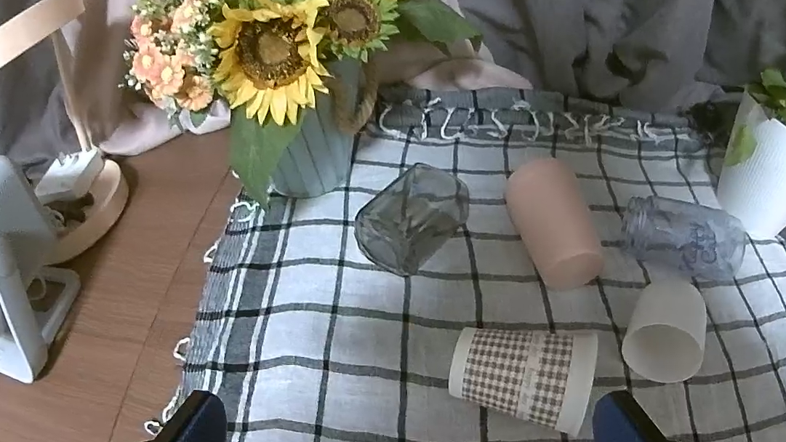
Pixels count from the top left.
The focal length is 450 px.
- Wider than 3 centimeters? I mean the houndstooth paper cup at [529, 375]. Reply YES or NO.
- YES
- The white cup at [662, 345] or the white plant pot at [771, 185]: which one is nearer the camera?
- the white cup
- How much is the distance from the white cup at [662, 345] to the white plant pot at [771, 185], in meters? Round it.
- 0.27 meters
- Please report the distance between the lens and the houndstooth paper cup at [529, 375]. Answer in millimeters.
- 271 millimeters
